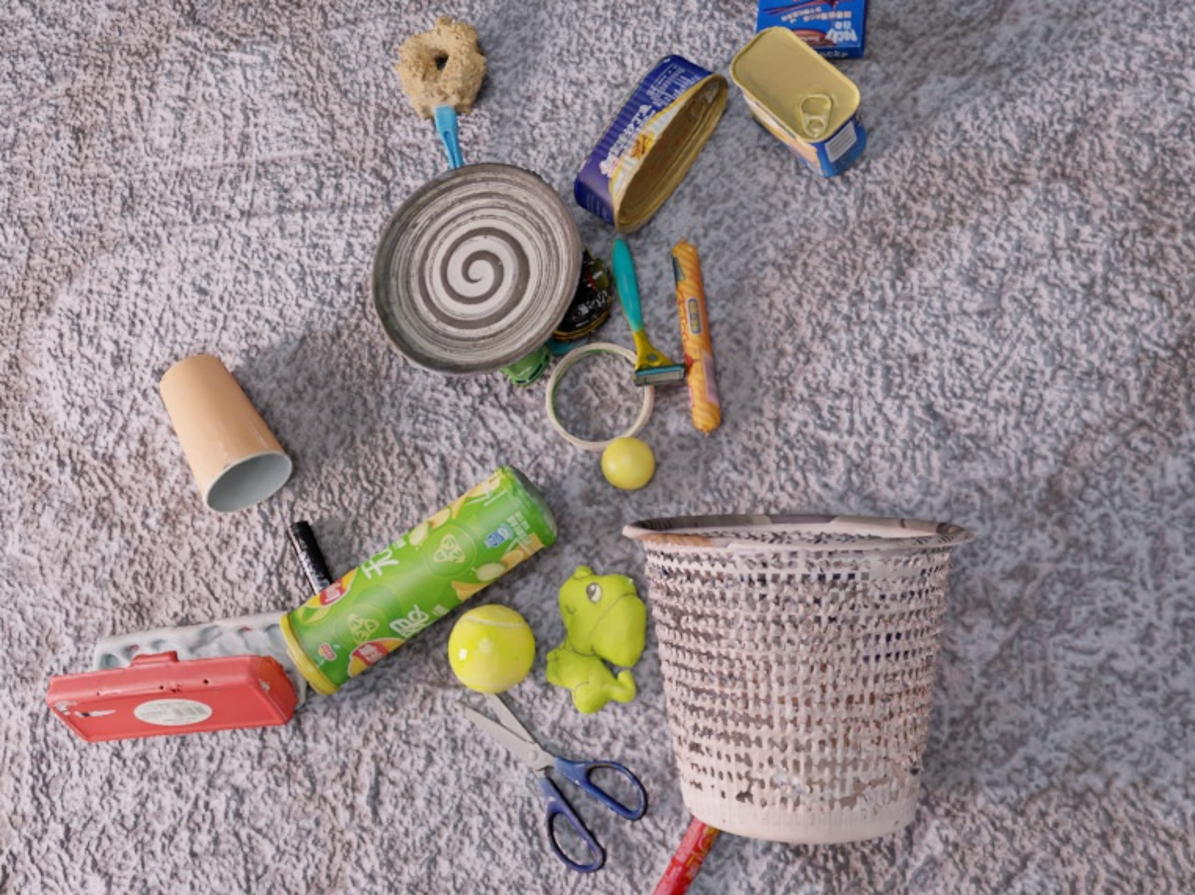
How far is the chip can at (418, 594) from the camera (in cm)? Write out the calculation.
Opposite edges: (294, 662), (542, 495)
Physical size across the line of sight ≈ 22.9 cm
Size in pixels = √((542 - 294)² + (662 - 495)²) = 299 px
Focal length ≈ 1440 px
Distance = focal length × physical size / size in pixels = 1440 × 22.9 / 299 = 110.3 cm
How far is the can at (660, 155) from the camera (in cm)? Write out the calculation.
Opposite edges: (704, 67), (600, 218)
Physical size across the line of sight ≈ 14.6 cm
Size in pixels = √((704 - 600)² + (218 - 67)²) = 183 px
Distance = focal length × physical size / size in pixels = 1440 × 14.6 / 183 = 114.9 cm
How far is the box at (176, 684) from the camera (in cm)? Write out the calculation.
Opposite edges: (46, 704), (307, 681)
Physical size across the line of sight ≈ 21.2 cm
Size in pixels = √((307 - 46)² + (704 - 681)²) = 262 px
Distance = focal length × physical size / size in pixels = 1440 × 21.2 / 262 = 116.5 cm
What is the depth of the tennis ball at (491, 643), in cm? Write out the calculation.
Opposite edges: (491, 603), (491, 693)
Physical size across the line of sight ≈ 6.8 cm
Size in pixels = 693 - 603 = 90 px
Distance = focal length × physical size / size in pixels = 1440 × 6.8 / 90 = 108.8 cm
